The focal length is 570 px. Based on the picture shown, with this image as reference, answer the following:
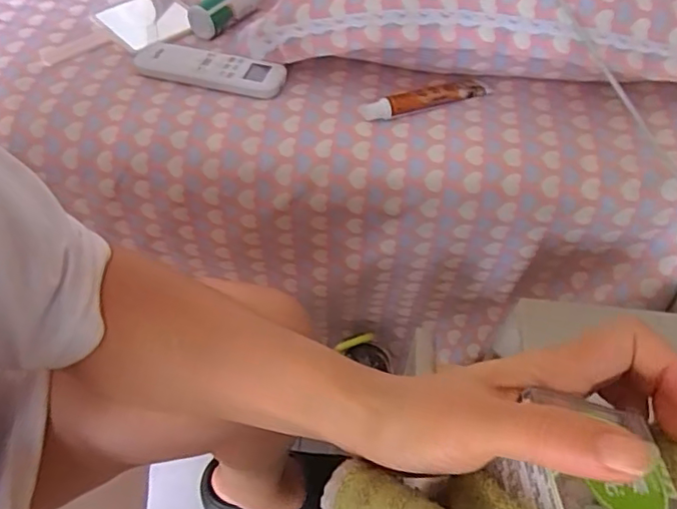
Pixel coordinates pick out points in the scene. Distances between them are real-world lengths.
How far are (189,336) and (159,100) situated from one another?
0.986 feet

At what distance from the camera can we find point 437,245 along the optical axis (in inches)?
19.91

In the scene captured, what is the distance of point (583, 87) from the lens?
52.0 cm

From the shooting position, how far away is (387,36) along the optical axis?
0.474 m

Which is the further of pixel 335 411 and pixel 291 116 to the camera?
pixel 291 116

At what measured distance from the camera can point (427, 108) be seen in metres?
0.496

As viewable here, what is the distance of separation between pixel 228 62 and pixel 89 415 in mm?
324

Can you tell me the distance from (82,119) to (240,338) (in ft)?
1.053

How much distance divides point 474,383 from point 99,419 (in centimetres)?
26.7

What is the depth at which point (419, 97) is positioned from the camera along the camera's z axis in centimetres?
49.1

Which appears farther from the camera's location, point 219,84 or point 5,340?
point 219,84

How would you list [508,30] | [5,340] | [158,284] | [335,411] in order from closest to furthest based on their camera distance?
[335,411], [5,340], [158,284], [508,30]

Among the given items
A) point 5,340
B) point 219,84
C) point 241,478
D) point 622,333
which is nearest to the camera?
point 622,333

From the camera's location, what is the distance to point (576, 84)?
52.1 cm

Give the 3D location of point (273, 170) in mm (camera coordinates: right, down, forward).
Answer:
(-54, -70, 477)

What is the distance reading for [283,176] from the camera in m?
0.477

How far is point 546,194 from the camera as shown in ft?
1.503

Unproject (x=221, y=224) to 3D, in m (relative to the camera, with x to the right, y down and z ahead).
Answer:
(-0.106, -0.027, 0.514)

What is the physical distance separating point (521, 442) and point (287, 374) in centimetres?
11.4

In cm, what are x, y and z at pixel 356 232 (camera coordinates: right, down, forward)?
(1.6, -1.9, 50.4)

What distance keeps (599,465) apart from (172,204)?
417 millimetres

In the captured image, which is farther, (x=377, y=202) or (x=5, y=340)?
(x=377, y=202)

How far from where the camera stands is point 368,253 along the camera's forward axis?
52.2cm
